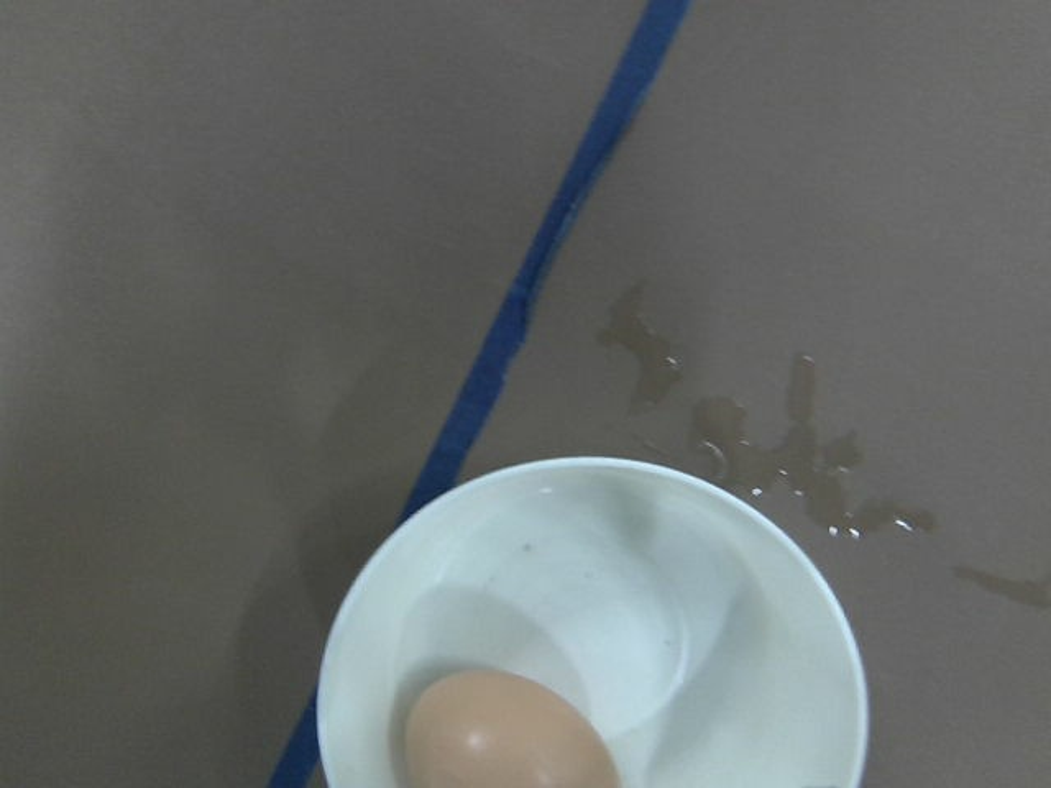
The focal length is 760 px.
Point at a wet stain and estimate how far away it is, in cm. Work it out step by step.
Position in the image: (629, 332)
Edges: (616, 301), (661, 399)
Span in pixels = √((661 − 616)² + (399 − 301)²) = 108 px
Real span ≈ 2.9 cm
Distance from the camera = focal length × real span ÷ span in pixels = 760 × 2.9 ÷ 108 = 20.4 cm
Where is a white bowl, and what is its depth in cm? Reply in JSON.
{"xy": [621, 583], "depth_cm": 21.1}
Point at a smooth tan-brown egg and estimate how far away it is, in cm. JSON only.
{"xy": [516, 739], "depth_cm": 19.2}
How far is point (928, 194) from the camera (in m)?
0.198
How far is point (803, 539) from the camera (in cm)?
21.0
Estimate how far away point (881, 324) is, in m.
0.203
